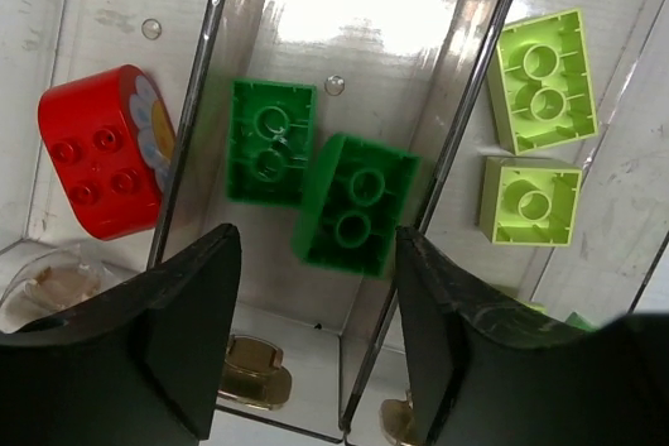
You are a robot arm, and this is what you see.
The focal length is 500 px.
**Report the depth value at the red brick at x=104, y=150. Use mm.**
172 mm or so.

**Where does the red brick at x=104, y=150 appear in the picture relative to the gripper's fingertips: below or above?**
In the picture, the red brick at x=104, y=150 is above the gripper's fingertips.

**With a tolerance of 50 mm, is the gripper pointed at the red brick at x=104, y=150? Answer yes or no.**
No

